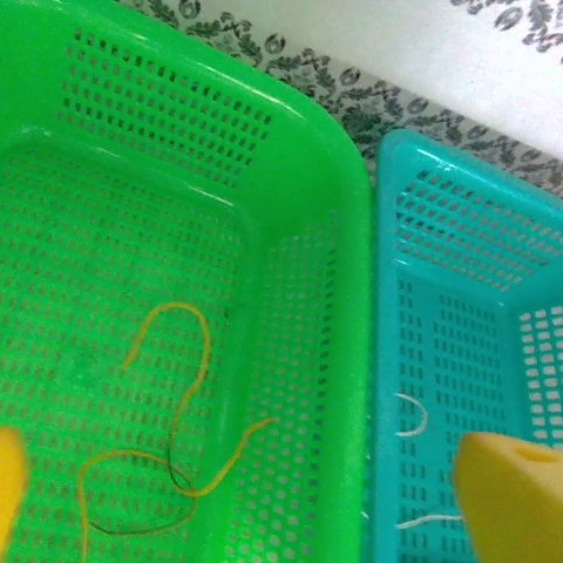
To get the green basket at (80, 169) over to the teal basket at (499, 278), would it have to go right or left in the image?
right
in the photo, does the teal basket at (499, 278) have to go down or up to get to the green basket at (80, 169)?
up
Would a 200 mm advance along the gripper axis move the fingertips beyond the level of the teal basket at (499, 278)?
no
